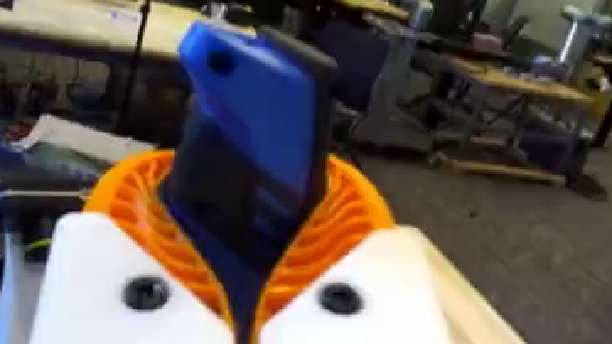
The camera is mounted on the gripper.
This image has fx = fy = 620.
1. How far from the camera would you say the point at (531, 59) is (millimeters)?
Looks like 5303 mm.
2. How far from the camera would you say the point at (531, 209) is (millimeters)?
Looks like 4393 mm.
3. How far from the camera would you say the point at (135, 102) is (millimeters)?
Looks like 2717 mm.
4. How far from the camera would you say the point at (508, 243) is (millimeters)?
Looks like 3736 mm.
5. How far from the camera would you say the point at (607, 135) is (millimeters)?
Looks like 7185 mm.
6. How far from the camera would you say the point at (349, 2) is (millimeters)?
Looks like 4623 mm.
